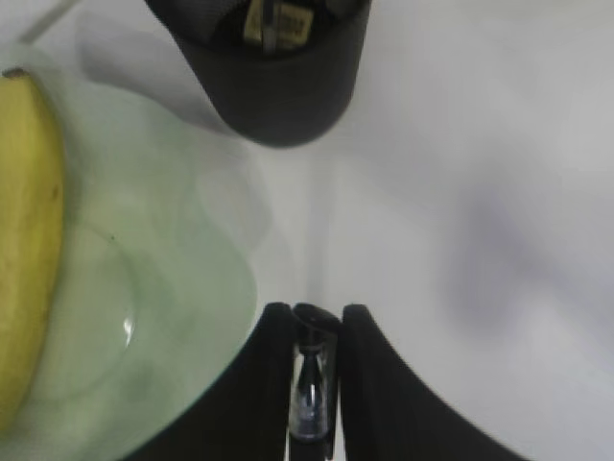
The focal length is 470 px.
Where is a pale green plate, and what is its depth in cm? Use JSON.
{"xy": [154, 318], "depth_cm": 23.7}
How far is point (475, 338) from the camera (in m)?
0.236
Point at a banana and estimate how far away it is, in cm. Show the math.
Position in the image: (24, 241)
Opposite edges: (32, 78), (32, 381)
Apparent size = 381 - 78 = 303 px
Real size ≈ 14.0 cm
Distance from the camera = focal length * real size / apparent size = 470 * 14.0 / 303 = 21.7 cm
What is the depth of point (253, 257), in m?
0.242
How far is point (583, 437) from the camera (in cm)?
23.1
